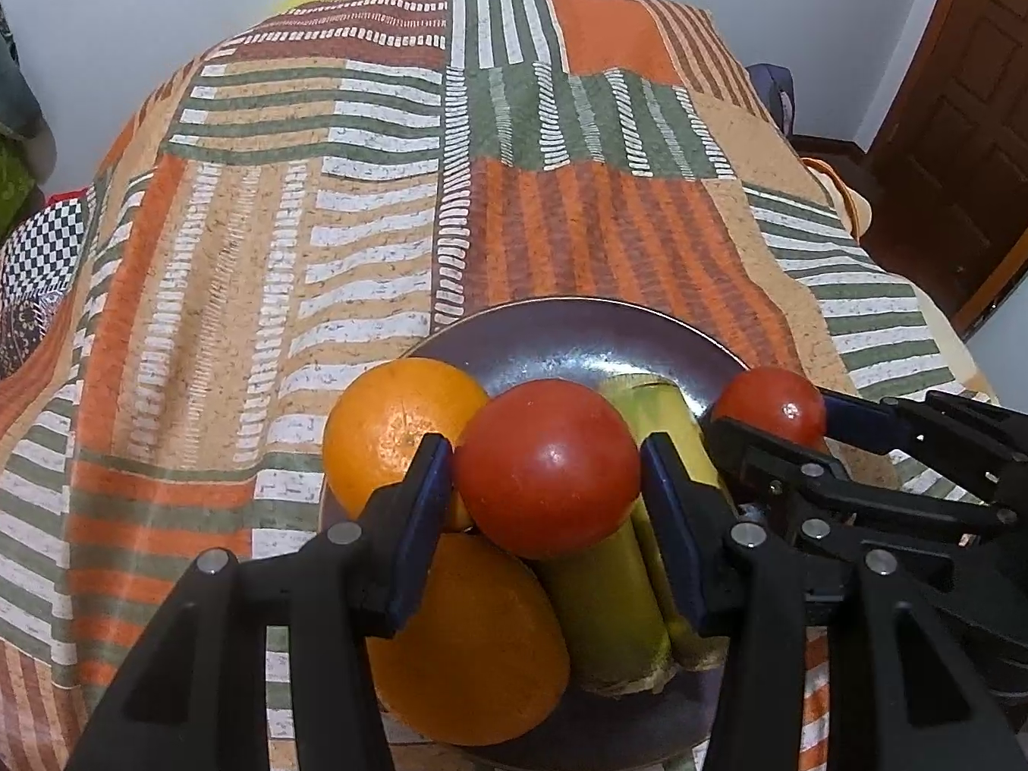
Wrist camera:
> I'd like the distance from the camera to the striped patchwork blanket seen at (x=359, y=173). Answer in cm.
About 26.2cm.
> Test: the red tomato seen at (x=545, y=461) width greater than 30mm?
yes
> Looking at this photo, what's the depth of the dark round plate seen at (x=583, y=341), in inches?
The camera is 7.9in from the dark round plate seen at (x=583, y=341).
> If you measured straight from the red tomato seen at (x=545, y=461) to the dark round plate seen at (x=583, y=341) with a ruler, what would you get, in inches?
It's about 4.0in.
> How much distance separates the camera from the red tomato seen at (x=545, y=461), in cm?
That's 10.2cm.
